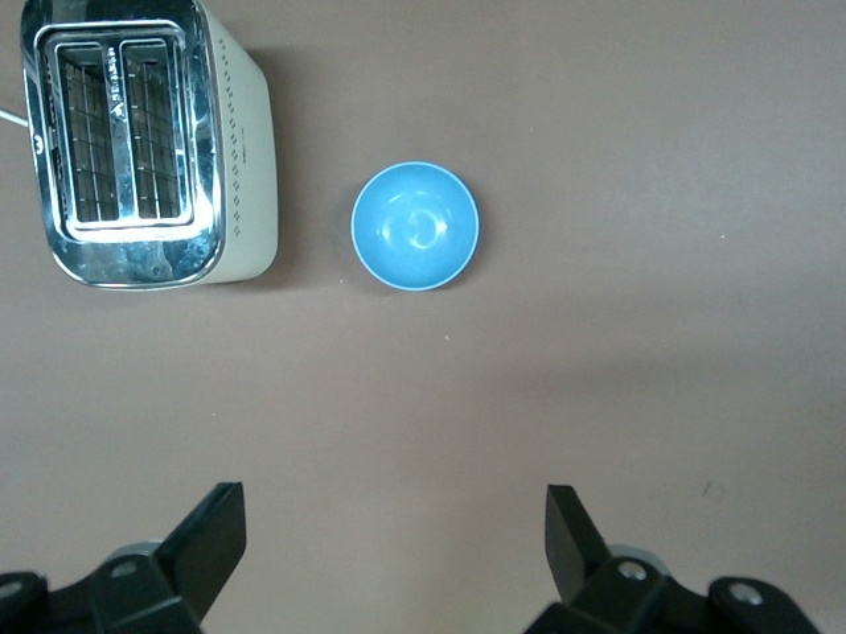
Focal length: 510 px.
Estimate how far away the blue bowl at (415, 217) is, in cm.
54.6
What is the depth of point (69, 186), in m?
0.426
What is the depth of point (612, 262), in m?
0.594
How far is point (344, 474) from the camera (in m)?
0.628
